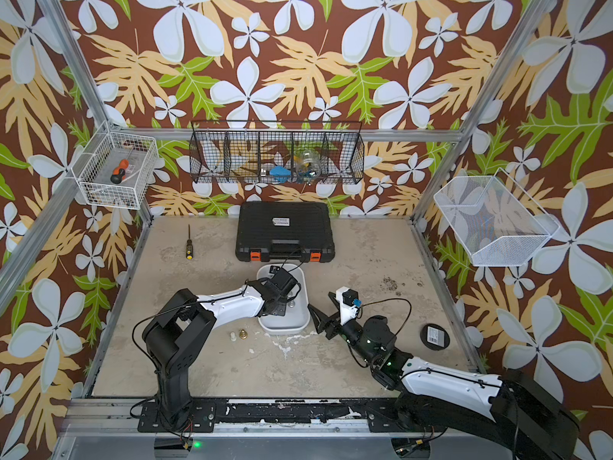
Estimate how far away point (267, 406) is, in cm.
77.9
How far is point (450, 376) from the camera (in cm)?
53.2
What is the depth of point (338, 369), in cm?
84.2
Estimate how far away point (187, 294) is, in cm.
52.0
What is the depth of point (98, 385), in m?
0.82
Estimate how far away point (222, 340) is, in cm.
88.6
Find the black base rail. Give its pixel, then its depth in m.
(380, 415), 0.726 m
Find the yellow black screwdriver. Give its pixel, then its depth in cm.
(189, 245), 111.2 cm
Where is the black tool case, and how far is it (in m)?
(272, 230), 1.103 m
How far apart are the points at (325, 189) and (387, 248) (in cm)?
34.6
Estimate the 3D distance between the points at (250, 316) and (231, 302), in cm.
9.4
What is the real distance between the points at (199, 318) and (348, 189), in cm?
89.0
